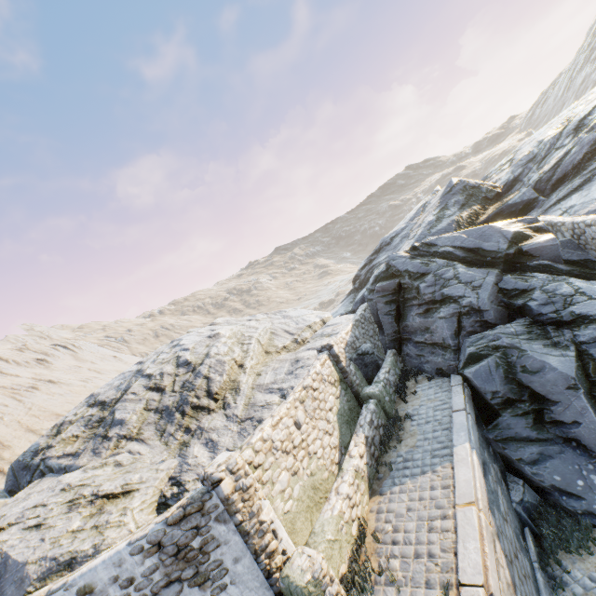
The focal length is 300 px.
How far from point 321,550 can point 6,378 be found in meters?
54.5

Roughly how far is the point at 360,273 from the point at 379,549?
65.8 ft

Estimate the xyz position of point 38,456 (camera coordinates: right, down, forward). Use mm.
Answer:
(-11015, 6743, 12656)

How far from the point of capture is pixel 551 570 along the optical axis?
7027mm

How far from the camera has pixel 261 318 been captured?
22219 millimetres

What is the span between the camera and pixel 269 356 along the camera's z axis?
16.5 m

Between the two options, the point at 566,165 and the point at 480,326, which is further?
the point at 566,165

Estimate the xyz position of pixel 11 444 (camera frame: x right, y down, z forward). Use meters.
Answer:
(-27.27, 13.97, 28.38)

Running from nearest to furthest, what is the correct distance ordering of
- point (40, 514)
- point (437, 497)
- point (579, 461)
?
point (437, 497)
point (579, 461)
point (40, 514)

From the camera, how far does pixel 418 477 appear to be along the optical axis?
7.24 metres

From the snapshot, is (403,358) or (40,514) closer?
(40,514)

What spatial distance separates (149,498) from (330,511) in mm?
5698

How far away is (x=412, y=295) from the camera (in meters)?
12.2

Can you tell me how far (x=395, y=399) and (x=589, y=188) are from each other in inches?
492

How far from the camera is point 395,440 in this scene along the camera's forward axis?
899 centimetres

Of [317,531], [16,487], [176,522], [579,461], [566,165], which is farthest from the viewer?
[566,165]

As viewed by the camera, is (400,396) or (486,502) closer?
(486,502)

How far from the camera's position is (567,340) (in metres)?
8.38

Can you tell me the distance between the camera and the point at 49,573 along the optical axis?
6.88 metres

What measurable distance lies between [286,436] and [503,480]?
638 cm

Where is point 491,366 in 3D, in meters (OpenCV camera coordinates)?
(5.77, 2.04, 8.89)

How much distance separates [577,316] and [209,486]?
411 inches

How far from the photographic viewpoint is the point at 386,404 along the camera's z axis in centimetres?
1008
